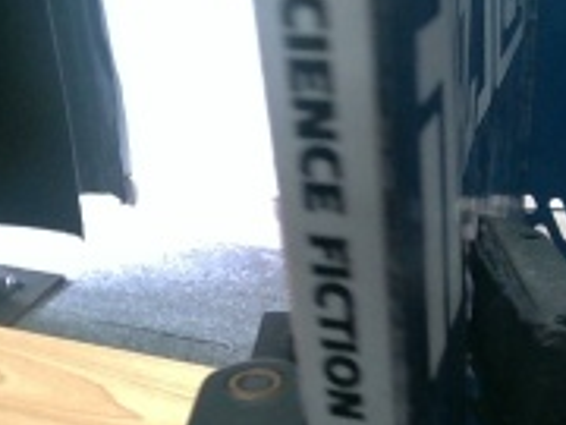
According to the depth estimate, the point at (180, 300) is 1.55m from the camera.
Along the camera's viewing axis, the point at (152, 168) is 1.96m out.
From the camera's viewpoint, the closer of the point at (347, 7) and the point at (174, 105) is the point at (347, 7).
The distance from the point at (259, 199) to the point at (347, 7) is 1.85m.
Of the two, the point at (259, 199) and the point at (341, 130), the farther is the point at (259, 199).
